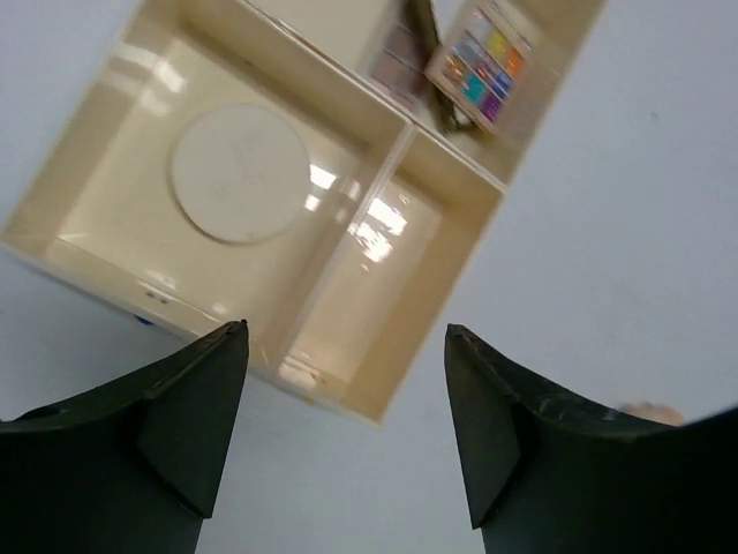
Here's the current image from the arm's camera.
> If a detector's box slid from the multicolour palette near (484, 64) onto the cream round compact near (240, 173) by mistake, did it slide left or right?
left
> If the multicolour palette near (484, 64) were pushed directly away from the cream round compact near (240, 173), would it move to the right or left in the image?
right
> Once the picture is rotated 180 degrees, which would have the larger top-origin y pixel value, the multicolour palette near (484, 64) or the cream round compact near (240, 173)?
the multicolour palette
